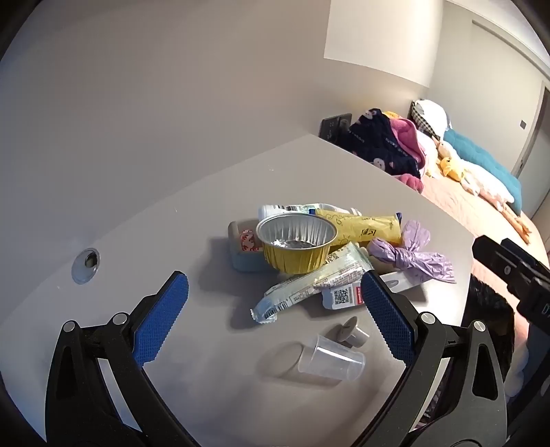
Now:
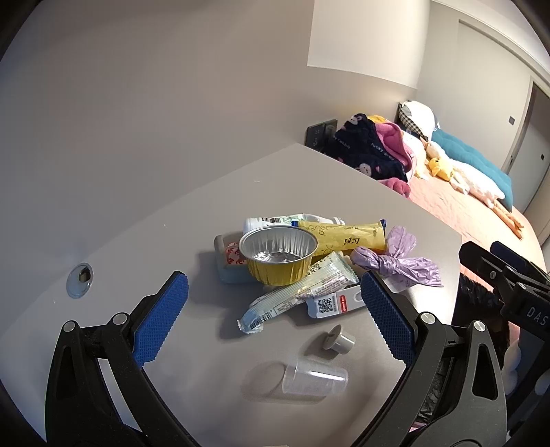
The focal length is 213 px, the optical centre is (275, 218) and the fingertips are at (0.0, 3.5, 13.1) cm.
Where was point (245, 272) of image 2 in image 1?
[260, 259]
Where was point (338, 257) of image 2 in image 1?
[354, 248]
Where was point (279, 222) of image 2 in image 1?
[296, 210]
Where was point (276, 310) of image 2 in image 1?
[292, 299]
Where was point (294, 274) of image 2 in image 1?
[312, 262]
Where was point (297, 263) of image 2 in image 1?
[316, 250]
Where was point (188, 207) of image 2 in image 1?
[200, 194]
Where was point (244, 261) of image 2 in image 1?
[259, 248]
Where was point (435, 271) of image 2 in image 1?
[449, 266]
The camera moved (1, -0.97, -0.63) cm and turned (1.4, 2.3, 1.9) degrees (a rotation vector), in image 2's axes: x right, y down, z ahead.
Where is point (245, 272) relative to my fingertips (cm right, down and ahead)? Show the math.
In image 1: (260, 259)
Lens distortion: small
Without the rotation = (260, 259) rotated by (-1.4, -2.3, -1.9) degrees = (253, 265)
Disparity in x = 253 - 245 = 8 px, too small to triangulate
Estimated depth ≈ 24.2 cm
Right of the camera ≈ -3.6 cm
Down from the camera ≈ 6.3 cm
Offset = (right, down, depth) - fingertips = (-3.6, 6.3, 24.2) - (0.0, 3.5, 13.1) = (-3.6, 2.8, 11.1) cm
Between the fingers? no
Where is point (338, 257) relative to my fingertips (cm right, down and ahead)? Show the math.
In image 1: (354, 248)
Lens distortion: small
Without the rotation = (354, 248) rotated by (-1.4, -2.3, -1.9) degrees = (346, 250)
Disparity in x = 346 - 338 = 8 px, too small to triangulate
Estimated depth ≈ 24.5 cm
Right of the camera ≈ 7.5 cm
Down from the camera ≈ 4.7 cm
Offset = (right, down, depth) - fingertips = (7.5, 4.7, 24.5) - (0.0, 3.5, 13.1) = (7.5, 1.2, 11.4) cm
Between the fingers? no
